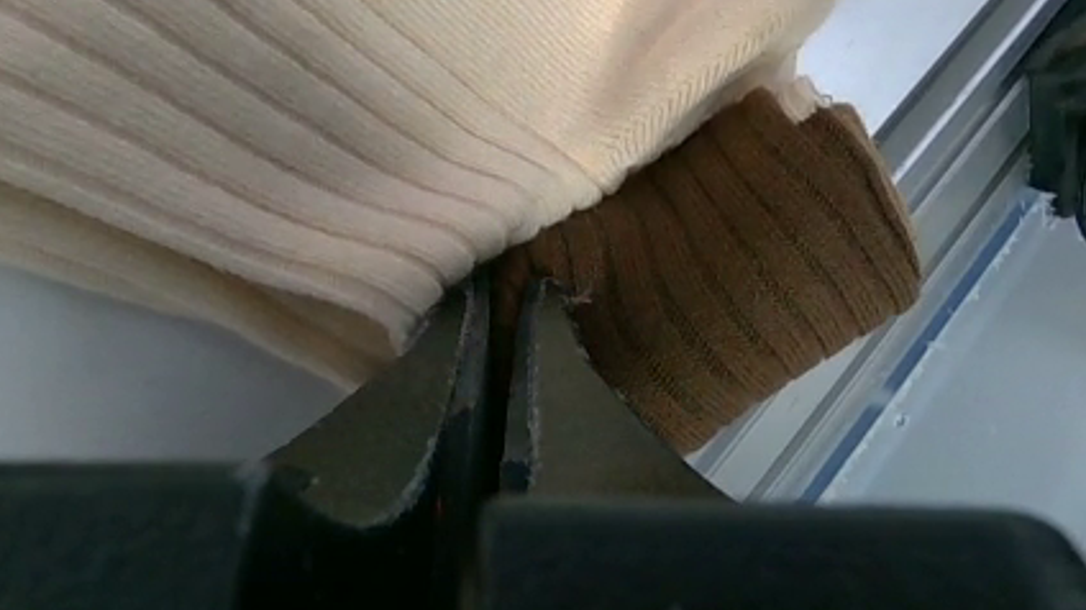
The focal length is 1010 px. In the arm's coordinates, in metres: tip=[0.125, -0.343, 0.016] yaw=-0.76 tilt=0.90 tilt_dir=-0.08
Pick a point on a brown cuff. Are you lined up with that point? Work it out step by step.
Brown cuff: pixel (754, 249)
Where the gripper would land if lowered straight down: (479, 278)
Error right in the picture: about 0.028 m
Error up in the picture: about 0.006 m
Picture right, in the arm's axes = (cos(yaw), sin(yaw)) = (cos(-0.76), sin(-0.76)) = (0.725, -0.689)
Picture up, in the arm's axes = (-sin(yaw), cos(yaw)) = (0.689, 0.725)
Move = error right * picture right + error up * picture up = 0.028 * (0.725, -0.689) + 0.006 * (0.689, 0.725) = (0.024, -0.015) m
Goal = tip + move = (0.125, -0.343) + (0.024, -0.015) = (0.149, -0.358) m
Distance to move = sqrt(0.024^2 + (-0.015)^2) = 0.028 m
Lined up (within 0.02 m)? 0.028 >= 0.02, so no
